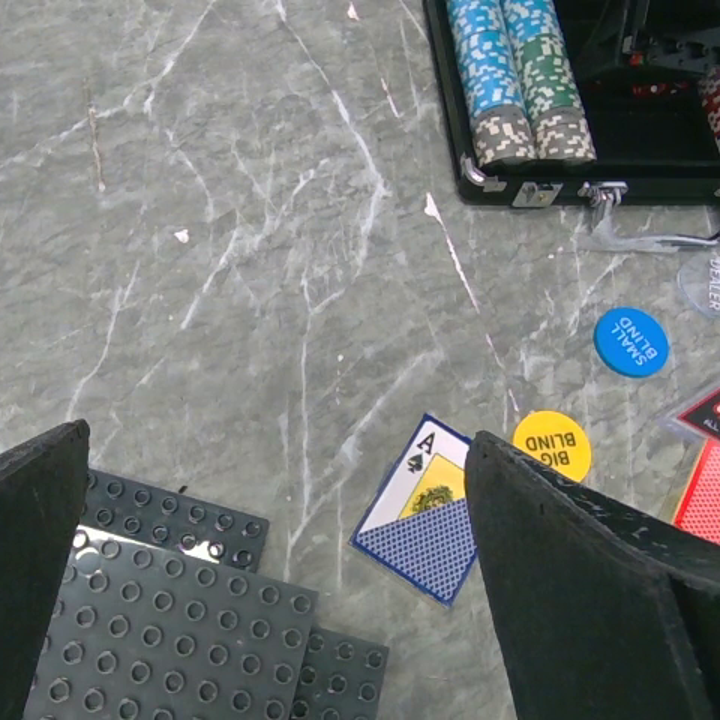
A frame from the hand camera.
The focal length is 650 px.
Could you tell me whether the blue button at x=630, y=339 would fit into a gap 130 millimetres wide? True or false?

true

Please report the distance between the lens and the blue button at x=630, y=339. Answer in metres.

0.434 metres or so.

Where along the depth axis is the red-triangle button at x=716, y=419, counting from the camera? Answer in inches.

The depth is 16.3 inches.

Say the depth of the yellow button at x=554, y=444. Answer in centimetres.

40.1 centimetres.

